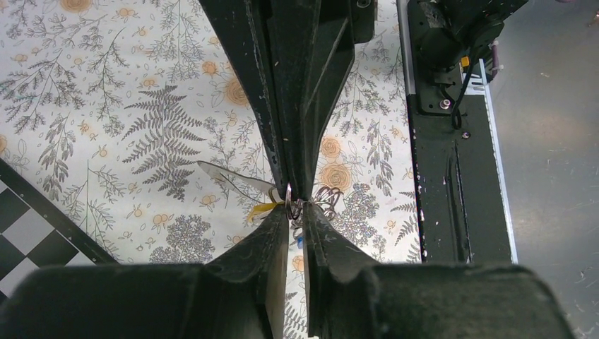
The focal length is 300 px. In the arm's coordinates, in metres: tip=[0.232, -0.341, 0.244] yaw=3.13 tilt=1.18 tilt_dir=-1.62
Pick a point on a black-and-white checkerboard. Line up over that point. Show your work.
Black-and-white checkerboard: pixel (42, 240)
Going straight down, the gripper lands at: (296, 210)
Gap right in the image: about -0.251 m
Gap up in the image: about -0.001 m
Image right, in the arm's axes = (cos(yaw), sin(yaw)) = (cos(3.13), sin(3.13)) = (-1.000, 0.012)
Image up, in the arm's axes = (-sin(yaw), cos(yaw)) = (-0.012, -1.000)
Move = gap right * image right + gap up * image up = -0.251 * (-1.000, 0.012) + (-0.001) * (-0.012, -1.000) = (0.251, -0.002) m
New position = tip + move = (0.232, -0.341) + (0.251, -0.002) = (0.483, -0.343) m
Distance to move = sqrt(0.251^2 + (-0.002)^2) = 0.251 m
Lined up before moving (within 0.02 m)? 0.251 >= 0.02, so no
